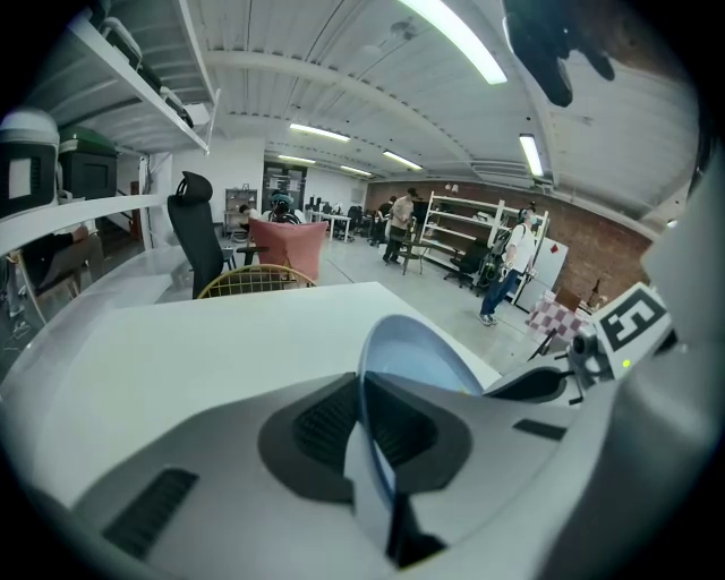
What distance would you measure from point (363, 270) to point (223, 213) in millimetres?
3863

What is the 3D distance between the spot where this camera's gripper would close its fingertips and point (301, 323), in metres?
0.255

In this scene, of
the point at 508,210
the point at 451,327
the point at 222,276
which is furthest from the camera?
the point at 508,210

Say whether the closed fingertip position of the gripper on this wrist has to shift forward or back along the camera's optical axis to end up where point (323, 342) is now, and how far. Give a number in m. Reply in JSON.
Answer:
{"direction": "forward", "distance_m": 0.189}

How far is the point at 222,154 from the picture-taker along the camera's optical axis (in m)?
2.782

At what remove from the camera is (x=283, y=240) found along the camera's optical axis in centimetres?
119.4

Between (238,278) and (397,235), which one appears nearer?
(238,278)

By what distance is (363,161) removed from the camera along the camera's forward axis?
15.824 ft

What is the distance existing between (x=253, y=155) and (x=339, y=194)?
9.675 feet

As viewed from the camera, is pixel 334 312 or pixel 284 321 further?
pixel 334 312

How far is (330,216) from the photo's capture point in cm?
450.4

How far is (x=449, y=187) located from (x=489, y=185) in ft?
3.505

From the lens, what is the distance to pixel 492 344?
1741mm

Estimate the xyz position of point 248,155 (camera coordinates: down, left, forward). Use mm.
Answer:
(-3413, 2816, 3195)

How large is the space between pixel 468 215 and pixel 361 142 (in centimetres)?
326.3

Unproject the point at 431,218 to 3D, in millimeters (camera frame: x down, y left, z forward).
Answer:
(-2144, -2062, 4608)

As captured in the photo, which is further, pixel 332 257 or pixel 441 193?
pixel 441 193

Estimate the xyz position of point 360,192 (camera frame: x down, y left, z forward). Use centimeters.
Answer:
(-352.5, -0.6, 560.4)

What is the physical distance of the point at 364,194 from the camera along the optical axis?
18.782 feet

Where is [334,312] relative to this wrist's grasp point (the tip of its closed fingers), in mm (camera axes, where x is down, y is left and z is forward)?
(-5, 67, 277)

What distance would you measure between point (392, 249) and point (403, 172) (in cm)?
354.8

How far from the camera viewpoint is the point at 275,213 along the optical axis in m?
1.366

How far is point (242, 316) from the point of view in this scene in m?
0.309

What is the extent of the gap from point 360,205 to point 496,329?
214.28 inches

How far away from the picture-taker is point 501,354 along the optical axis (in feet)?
5.276

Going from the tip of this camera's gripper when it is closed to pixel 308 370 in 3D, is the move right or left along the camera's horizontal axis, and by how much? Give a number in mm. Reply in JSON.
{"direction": "left", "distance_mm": 87}

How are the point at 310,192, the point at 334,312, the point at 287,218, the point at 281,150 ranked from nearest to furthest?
the point at 334,312 < the point at 287,218 < the point at 281,150 < the point at 310,192
